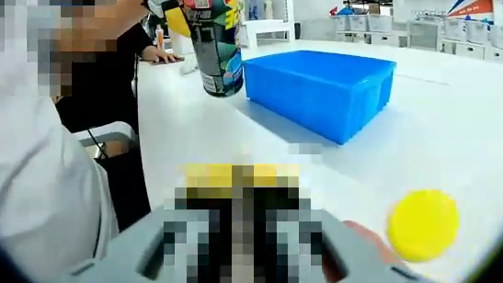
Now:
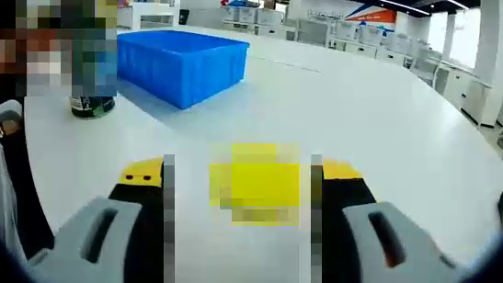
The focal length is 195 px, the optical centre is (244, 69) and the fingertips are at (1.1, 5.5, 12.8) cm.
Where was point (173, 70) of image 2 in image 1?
[331, 101]
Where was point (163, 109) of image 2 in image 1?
[315, 144]
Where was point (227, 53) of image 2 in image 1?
[381, 77]
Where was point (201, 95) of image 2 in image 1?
[358, 126]
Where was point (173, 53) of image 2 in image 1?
[331, 84]
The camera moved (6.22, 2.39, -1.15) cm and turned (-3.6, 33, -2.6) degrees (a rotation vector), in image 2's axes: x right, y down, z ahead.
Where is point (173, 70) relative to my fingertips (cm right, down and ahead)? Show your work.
In image 1: (331, 101)
Lens distortion: too large to triangulate
Depth ≈ 22.7 cm
Right of the camera ≈ -8.8 cm
Down from the camera ≈ 0.1 cm
From the fingertips = (right, down, depth) - fingertips = (-8.8, 0.1, 22.7) - (1.1, 5.5, 12.8) = (-9.9, -5.4, 9.9) cm
Between the fingers? no
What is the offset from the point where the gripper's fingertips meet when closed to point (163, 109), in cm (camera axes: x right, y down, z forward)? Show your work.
In image 1: (315, 144)
Lens distortion: too large to triangulate
Depth ≈ 23.2 cm
Right of the camera ≈ -10.6 cm
Down from the camera ≈ 5.3 cm
From the fingertips = (right, down, depth) - fingertips = (-10.6, 5.3, 23.2) - (1.1, 5.5, 12.8) = (-11.7, -0.2, 10.4) cm
Between the fingers? no
